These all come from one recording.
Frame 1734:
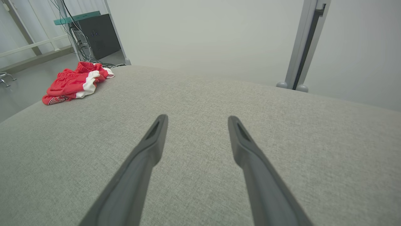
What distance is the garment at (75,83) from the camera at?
14.7 inches
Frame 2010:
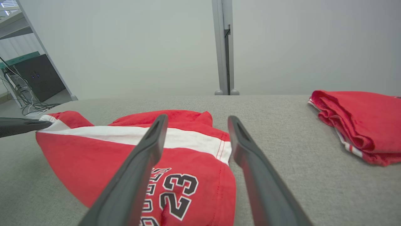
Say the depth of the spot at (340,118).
8.6 inches
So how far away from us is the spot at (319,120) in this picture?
10.3 inches
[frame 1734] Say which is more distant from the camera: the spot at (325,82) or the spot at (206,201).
The spot at (325,82)
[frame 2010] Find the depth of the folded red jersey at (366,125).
7.8 inches
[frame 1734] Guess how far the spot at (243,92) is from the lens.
13.0 inches
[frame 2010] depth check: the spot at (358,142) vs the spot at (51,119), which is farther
The spot at (51,119)
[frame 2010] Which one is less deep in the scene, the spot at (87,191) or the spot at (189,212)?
The spot at (189,212)
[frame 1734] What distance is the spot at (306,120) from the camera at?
9.5 inches
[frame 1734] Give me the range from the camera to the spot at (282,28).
19.5 inches
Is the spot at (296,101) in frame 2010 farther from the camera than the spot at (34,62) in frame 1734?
No
